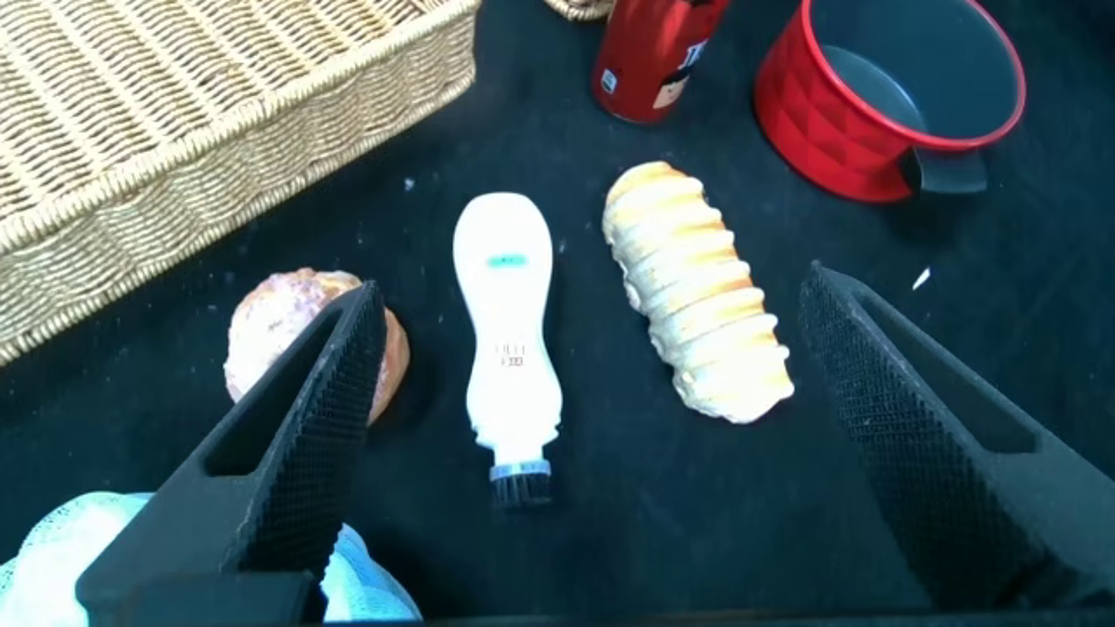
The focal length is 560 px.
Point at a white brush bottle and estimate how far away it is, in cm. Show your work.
Position in the image: (500, 237)
Endpoints: (498, 193), (519, 504)
Apparent size = √((519 - 498)² + (504 - 193)²) = 312 px
Real size ≈ 14.7 cm
Distance = focal length × real size / apparent size = 560 × 14.7 / 312 = 26.4 cm
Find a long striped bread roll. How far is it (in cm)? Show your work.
Position in the image: (687, 277)
Endpoints: (630, 169), (758, 416)
Apparent size = √((758 - 630)² + (416 - 169)²) = 278 px
Real size ≈ 14.4 cm
Distance = focal length × real size / apparent size = 560 × 14.4 / 278 = 29.0 cm
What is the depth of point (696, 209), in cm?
29.9
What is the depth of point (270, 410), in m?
0.086
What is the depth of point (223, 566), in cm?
6.2
